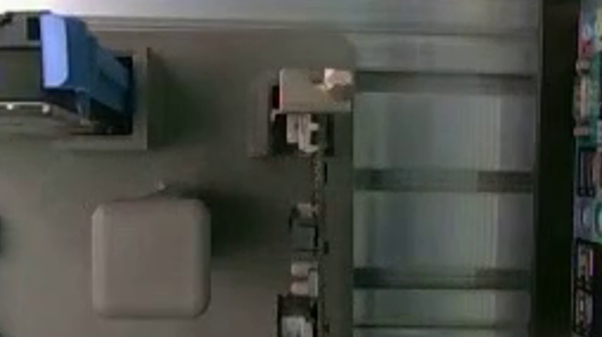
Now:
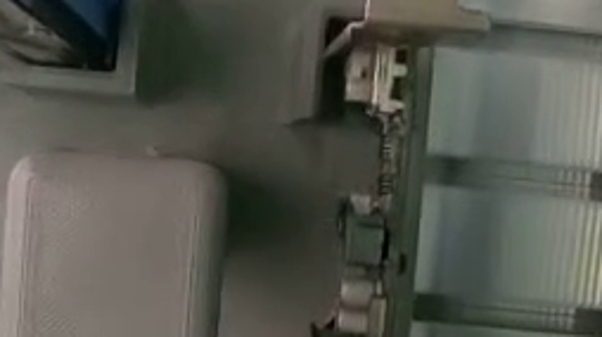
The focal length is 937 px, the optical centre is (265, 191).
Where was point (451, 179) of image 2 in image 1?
[375, 185]
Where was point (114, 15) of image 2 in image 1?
[128, 96]
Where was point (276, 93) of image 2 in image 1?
[245, 135]
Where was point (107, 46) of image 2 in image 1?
[125, 117]
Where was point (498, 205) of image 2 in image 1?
[411, 201]
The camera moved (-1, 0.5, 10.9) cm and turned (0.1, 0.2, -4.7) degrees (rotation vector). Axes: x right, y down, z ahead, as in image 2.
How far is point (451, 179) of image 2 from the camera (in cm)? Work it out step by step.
Match in image 1: (375, 185)
Lens distortion: small
Without the rotation = (375, 185) rotated by (-0.1, -0.2, 4.7) degrees = (372, 196)
Shift in x = 372 − 451 = -79 px
Pixels from centre = 372 − 265 = 107 px
Depth = (focal length × move right − pixels from centre × move ahead) / shift = (937 × (-1) − 107 × 10.9) / (-79) = (-937 − 1166.3) / (-79) = -2103.3 / (-79) = 26.6 cm
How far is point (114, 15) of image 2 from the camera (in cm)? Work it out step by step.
Match in image 1: (128, 96)
Lens distortion: small
Without the rotation = (128, 96) rotated by (-0.1, -0.2, 4.7) degrees = (133, 87)
Shift in y = 87 − 15 = 72 px
Pixels from centre = 87 − 191 = -104 px
Depth = (focal length × move down − pixels from centre × move ahead) / shift = (937 × 0.5 − (-104) × 10.9) / 72 = (468.5 − (-1133.6)) / 72 = 1602.1 / 72 = 22.3 cm
